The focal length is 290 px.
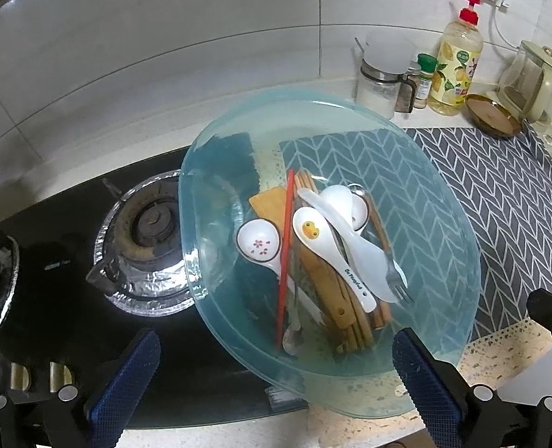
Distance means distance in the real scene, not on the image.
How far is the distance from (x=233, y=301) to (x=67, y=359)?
250mm

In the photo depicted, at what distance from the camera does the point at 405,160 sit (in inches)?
12.04

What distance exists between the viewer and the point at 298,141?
16.85 inches

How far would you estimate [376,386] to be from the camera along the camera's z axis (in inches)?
6.16

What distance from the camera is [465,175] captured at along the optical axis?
0.399m

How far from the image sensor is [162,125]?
48.8cm

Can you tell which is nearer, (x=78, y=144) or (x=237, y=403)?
(x=237, y=403)

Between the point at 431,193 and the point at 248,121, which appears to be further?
the point at 248,121

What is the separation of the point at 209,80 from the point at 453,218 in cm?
43.3

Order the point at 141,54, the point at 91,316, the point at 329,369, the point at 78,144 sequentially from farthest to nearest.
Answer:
1. the point at 78,144
2. the point at 141,54
3. the point at 91,316
4. the point at 329,369

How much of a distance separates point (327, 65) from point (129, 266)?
46.9 centimetres

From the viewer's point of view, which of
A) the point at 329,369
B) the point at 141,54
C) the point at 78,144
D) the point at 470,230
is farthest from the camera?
the point at 78,144

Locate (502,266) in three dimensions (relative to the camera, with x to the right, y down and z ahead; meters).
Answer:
(0.315, 0.050, 0.308)

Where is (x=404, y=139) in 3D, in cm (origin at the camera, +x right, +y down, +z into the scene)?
(14.3, -9.7, 29.4)

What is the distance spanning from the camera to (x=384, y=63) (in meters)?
0.391

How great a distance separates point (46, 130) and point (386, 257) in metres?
0.623

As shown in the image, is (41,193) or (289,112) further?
(41,193)

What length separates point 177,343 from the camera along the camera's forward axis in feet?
0.945

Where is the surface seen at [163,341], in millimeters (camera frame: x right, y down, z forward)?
(-128, 131, 290)

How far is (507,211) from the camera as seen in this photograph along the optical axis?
1.169ft

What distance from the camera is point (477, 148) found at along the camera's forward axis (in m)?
0.435

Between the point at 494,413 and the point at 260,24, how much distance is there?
1.688 ft

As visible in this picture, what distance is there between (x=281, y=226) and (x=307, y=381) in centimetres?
20.3
